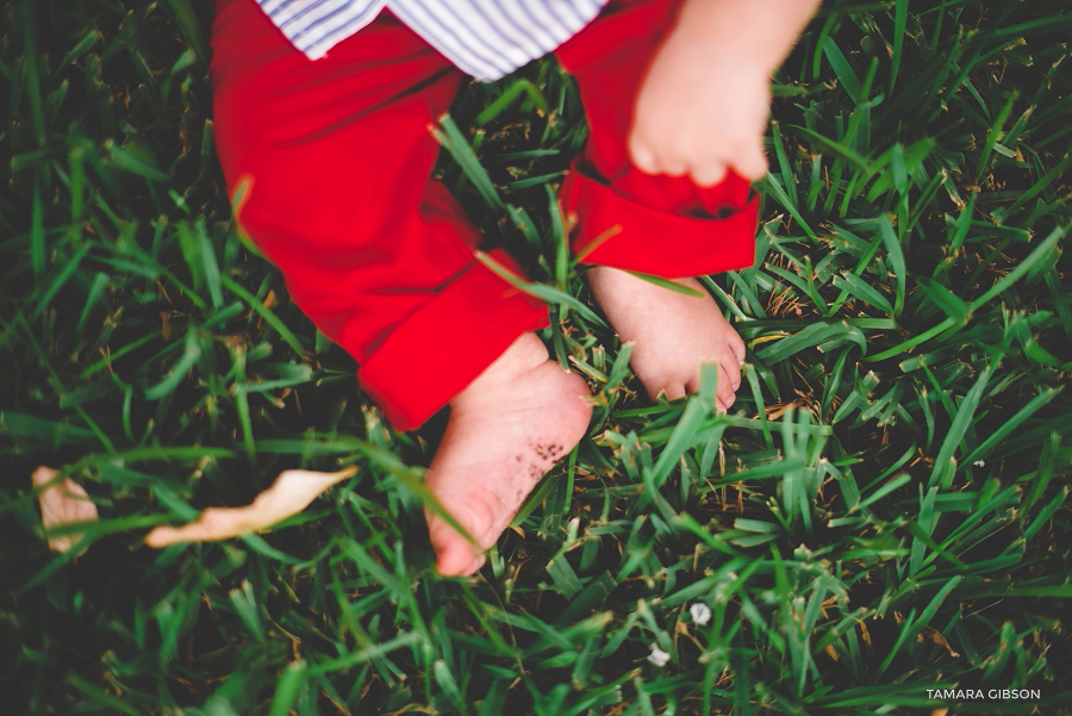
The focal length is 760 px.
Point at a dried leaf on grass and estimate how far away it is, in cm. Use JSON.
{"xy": [255, 512], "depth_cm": 36.3}
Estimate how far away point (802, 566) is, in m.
0.389
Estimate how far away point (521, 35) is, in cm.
36.8
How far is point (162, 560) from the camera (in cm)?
37.9
